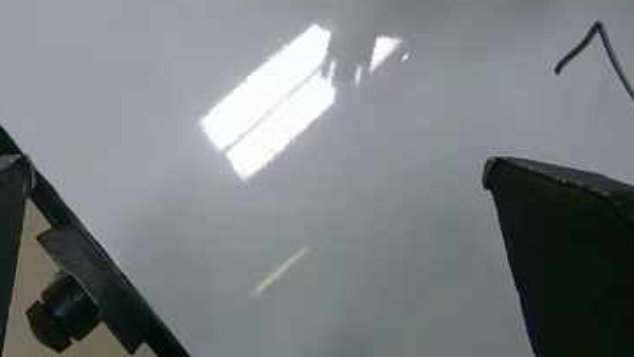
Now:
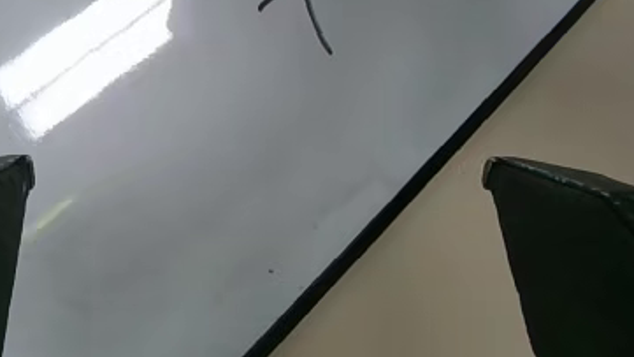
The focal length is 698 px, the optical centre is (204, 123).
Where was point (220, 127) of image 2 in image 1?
hidden
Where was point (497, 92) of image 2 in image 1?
out of view
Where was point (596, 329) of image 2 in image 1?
on the gripper
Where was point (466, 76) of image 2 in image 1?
out of view
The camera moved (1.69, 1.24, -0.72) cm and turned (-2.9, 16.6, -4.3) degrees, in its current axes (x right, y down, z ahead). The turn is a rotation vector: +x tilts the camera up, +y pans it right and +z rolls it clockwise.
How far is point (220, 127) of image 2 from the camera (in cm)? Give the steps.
Match in image 1: hidden, so can't triangulate
Depth: about 19.2 cm
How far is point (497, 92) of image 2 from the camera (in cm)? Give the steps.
Match in image 1: out of view, so can't triangulate
Depth: about 22.3 cm
